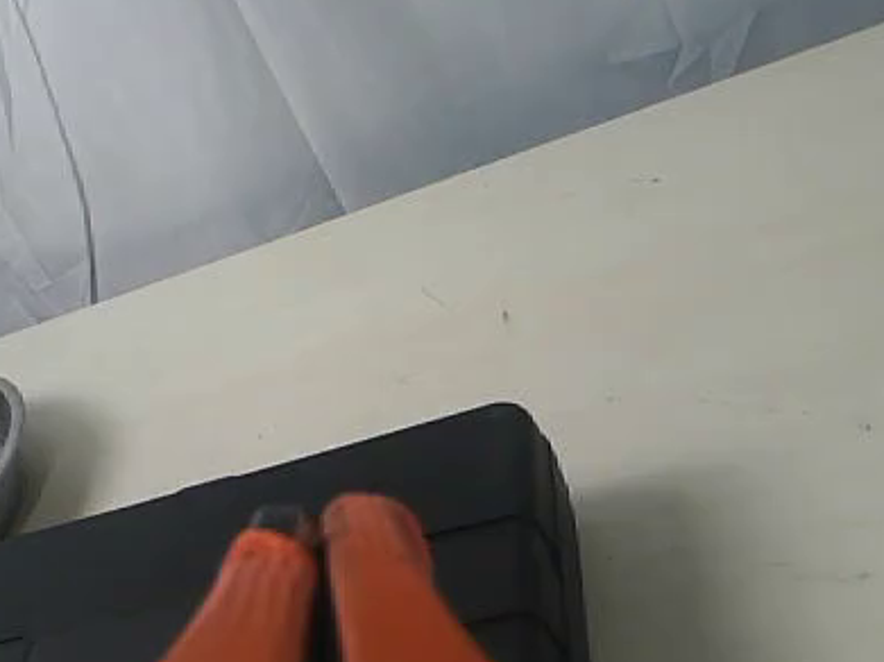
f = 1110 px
Find the black tool case and give the pixel. Not visible? Then just say "absent". Answer: (94, 633)
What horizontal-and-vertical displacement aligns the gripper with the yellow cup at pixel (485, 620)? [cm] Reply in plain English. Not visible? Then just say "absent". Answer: absent
